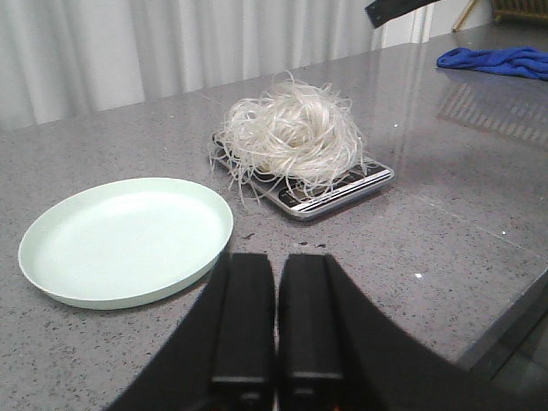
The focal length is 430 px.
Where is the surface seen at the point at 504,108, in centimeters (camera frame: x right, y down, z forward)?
(38.9, -16.3, 72.3)

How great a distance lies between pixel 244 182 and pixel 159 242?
13.2cm

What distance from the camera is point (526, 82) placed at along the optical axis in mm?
848

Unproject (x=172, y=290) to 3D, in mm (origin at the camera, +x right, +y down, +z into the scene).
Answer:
(-78, 66, 339)

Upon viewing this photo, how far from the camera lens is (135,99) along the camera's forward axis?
74.8cm

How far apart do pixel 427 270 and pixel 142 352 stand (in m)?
0.240

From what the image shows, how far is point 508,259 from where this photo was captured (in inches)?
15.44

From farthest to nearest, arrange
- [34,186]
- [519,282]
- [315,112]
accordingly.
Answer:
[34,186]
[315,112]
[519,282]

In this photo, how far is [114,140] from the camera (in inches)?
24.18

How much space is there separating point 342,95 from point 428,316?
1.769ft

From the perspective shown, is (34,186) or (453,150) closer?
(34,186)

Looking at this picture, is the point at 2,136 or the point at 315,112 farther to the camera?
the point at 2,136

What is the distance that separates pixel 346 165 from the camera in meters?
0.454

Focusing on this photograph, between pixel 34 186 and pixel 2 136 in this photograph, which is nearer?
pixel 34 186

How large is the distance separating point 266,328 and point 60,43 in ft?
2.347

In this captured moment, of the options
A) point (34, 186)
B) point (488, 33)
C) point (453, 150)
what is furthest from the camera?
point (488, 33)

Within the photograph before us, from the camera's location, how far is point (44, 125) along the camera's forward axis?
0.657 meters

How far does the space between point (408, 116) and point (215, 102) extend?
32.9 centimetres

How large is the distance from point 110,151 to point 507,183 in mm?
501

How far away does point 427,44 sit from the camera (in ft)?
3.739

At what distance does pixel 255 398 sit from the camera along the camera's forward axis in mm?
74

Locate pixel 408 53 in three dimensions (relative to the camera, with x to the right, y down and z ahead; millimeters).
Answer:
(334, -378, 1056)

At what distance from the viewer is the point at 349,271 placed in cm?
37.7
